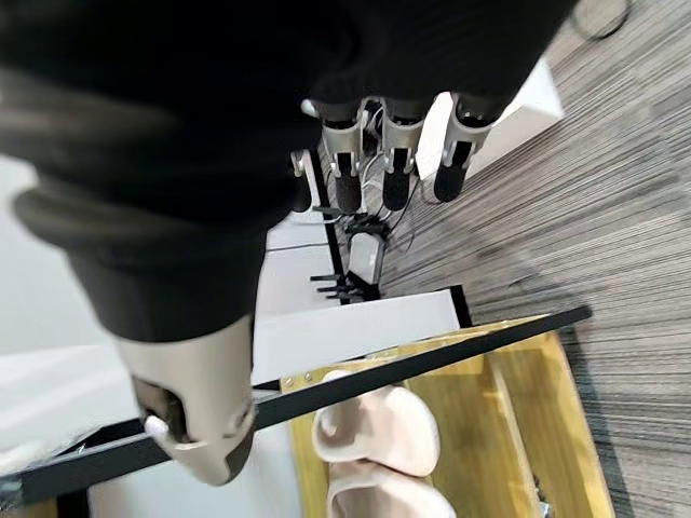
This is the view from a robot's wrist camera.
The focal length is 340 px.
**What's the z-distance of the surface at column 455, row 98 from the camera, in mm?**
112 mm

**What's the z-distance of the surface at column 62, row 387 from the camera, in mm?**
478 mm

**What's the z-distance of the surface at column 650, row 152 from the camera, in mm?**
529 mm

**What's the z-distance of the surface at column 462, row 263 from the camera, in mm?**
855 mm

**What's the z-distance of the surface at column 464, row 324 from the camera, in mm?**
862 mm

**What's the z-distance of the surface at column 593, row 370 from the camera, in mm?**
623 mm

